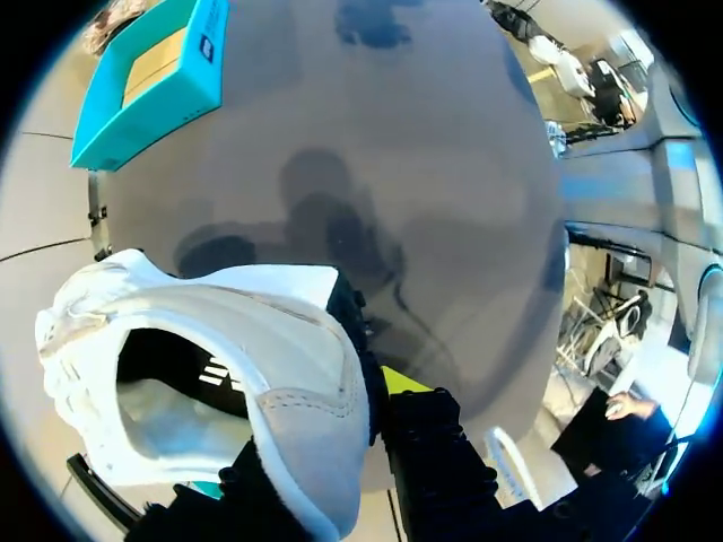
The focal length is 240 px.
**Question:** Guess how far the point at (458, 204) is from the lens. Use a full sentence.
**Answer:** The camera depth at the point at (458, 204) is 35.0 cm.

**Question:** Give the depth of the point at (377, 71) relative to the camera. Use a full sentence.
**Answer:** The distance from the camera to the point at (377, 71) is 28.9 cm.

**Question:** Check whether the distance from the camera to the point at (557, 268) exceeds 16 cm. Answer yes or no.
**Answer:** Yes

